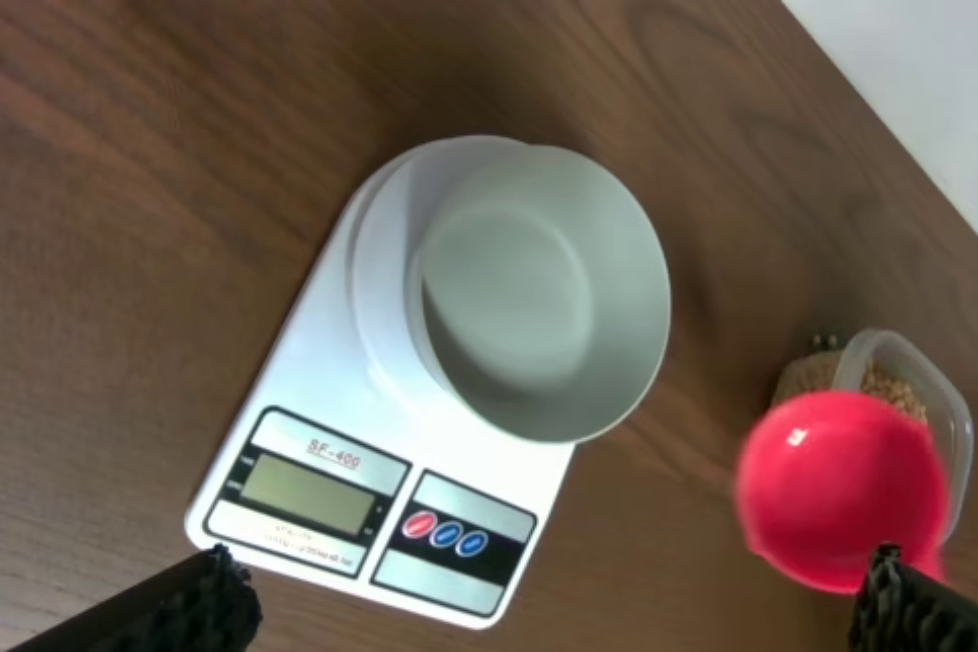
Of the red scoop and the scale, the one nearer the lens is the red scoop.
